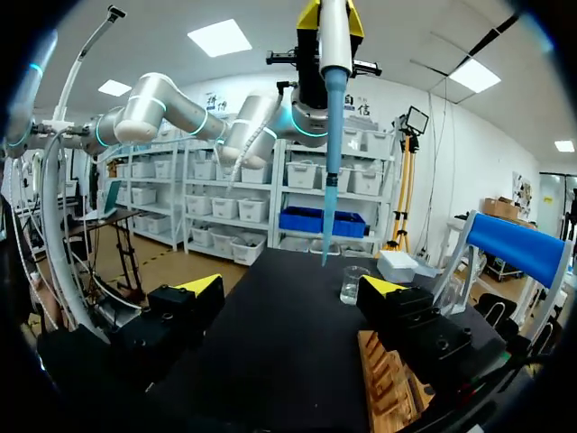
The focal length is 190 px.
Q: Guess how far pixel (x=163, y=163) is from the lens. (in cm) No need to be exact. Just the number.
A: 204
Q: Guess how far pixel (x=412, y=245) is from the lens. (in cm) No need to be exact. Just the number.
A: 225
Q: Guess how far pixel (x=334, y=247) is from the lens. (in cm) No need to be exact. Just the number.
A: 214
